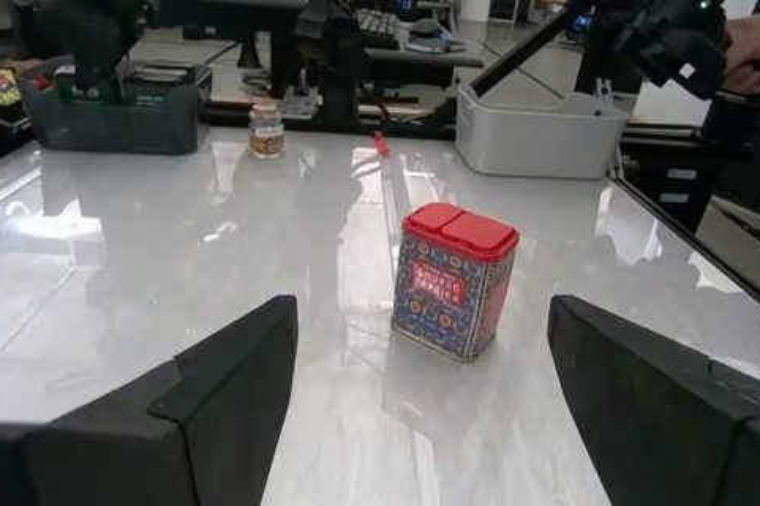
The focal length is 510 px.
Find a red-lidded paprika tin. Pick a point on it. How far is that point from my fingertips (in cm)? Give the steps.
Where the fingertips would meet: pixel (426, 316), depth ≈ 11.0 cm
Red-lidded paprika tin: pixel (457, 252), depth ≈ 30.2 cm
Forward = object depth - fingertip depth = 30.2 - 11.0 = 19.2 cm
Right of the fingertips ≈ 3.6 cm
Down from the fingertips ≈ -0.4 cm
Straight-line distance = √(forward² + right² + down²) = √(19.2² + 3.6² + (-0.4)²) = 19.5 cm
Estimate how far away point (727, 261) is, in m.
0.48
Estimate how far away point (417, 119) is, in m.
0.76
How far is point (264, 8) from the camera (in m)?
1.03
